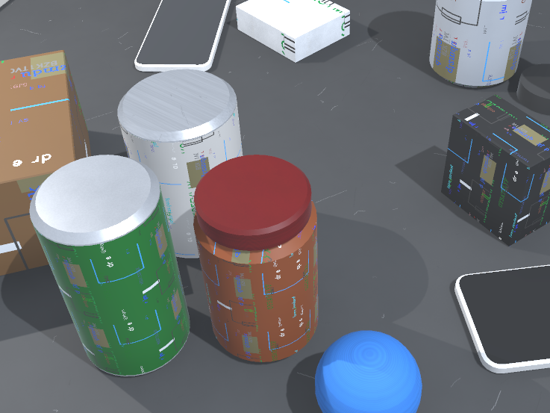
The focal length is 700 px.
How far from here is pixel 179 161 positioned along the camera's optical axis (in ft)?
1.366

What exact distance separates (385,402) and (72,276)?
16.8 cm

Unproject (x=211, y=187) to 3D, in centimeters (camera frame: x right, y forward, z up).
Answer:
(-3.3, 36.4, 1.0)

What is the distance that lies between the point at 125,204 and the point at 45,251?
50 millimetres

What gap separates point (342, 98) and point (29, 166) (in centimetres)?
28.1

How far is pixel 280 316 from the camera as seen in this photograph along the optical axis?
1.261 ft

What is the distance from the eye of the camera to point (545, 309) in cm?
42.5

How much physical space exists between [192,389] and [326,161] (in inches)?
8.61

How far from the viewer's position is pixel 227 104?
0.423 m

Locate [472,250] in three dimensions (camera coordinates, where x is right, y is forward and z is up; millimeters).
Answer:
(135, 474, -30)

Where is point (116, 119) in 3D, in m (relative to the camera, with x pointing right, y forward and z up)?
(-0.138, 0.602, 0.075)

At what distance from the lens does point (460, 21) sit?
56.8 cm

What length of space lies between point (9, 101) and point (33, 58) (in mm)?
55

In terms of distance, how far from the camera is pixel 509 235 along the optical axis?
1.536ft

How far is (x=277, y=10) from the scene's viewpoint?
2.202 ft

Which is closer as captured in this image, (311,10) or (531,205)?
(531,205)

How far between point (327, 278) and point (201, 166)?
114 mm

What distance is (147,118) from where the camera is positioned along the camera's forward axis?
1.366 feet

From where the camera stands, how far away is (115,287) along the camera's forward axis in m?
0.357
